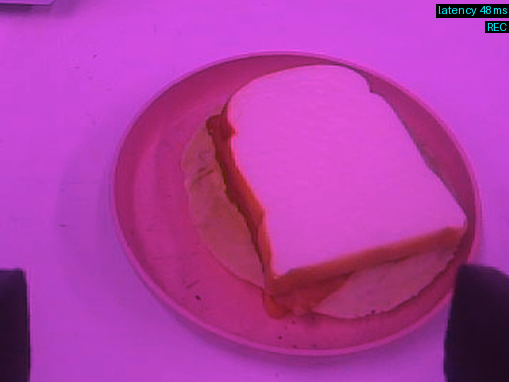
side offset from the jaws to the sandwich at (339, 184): right by 6 cm
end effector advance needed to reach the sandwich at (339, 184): 24 cm
